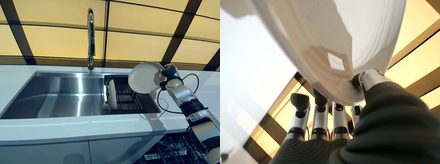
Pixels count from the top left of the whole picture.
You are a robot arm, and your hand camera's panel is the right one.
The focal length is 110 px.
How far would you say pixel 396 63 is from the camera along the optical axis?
1.299 feet

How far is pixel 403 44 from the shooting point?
35.3cm
